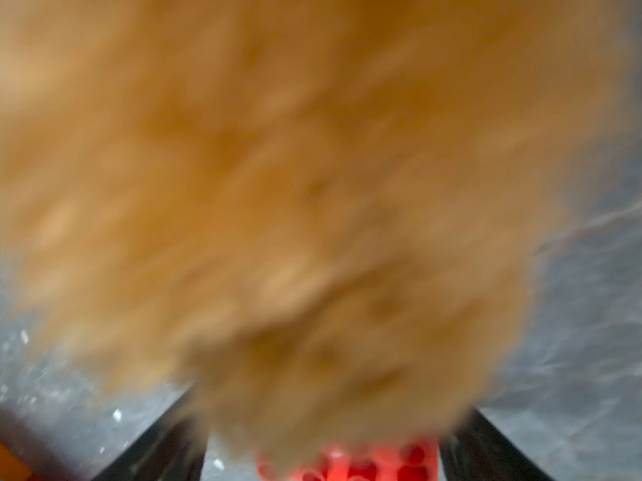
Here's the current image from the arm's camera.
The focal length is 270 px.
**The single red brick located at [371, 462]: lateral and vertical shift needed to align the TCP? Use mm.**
13 millimeters right / 9 millimeters down.

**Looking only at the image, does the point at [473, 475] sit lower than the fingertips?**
Yes.

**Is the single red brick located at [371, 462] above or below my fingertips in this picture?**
Below.

